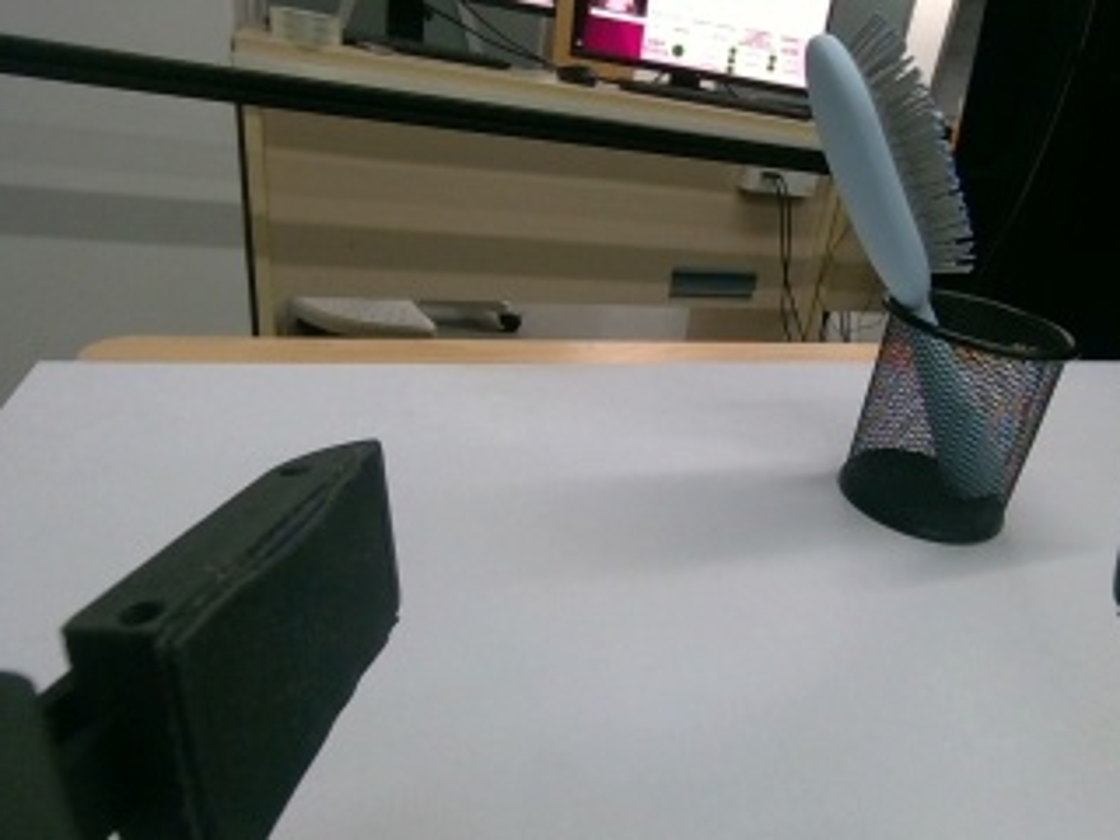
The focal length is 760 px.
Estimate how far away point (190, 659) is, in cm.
5.6
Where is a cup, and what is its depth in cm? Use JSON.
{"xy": [967, 372], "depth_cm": 31.9}
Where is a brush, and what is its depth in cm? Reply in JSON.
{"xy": [880, 117], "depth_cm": 29.1}
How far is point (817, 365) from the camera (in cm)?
55.7
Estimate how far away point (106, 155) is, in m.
1.15
